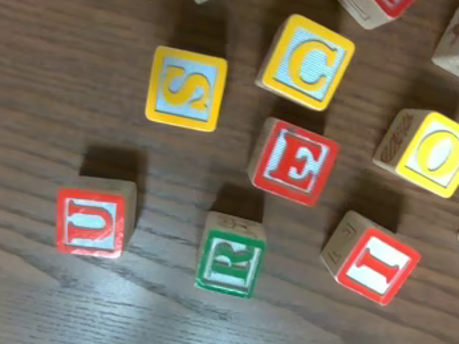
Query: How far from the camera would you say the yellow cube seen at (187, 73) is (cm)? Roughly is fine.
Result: The distance from the camera to the yellow cube seen at (187, 73) is 17 cm.
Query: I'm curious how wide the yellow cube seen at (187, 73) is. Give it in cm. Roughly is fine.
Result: Width-wise, the yellow cube seen at (187, 73) comes in at 3 cm.
